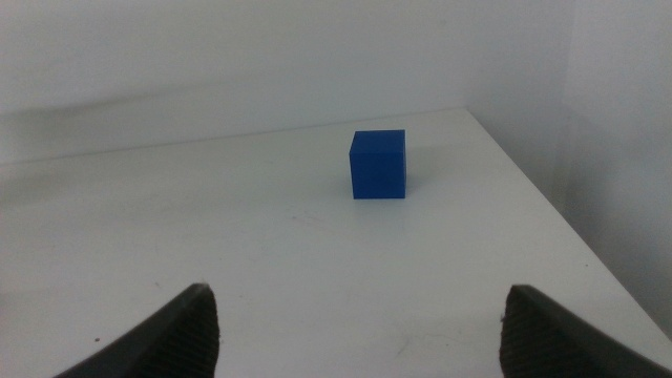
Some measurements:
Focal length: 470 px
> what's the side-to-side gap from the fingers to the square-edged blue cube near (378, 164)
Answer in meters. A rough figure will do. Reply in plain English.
The horizontal offset in the image from the tool tip to the square-edged blue cube near (378, 164) is 0.03 meters to the right.
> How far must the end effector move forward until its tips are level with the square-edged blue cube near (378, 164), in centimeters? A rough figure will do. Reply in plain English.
The square-edged blue cube near (378, 164) lies ahead of the gripper tips, along the gripper axis, by 31 centimeters.
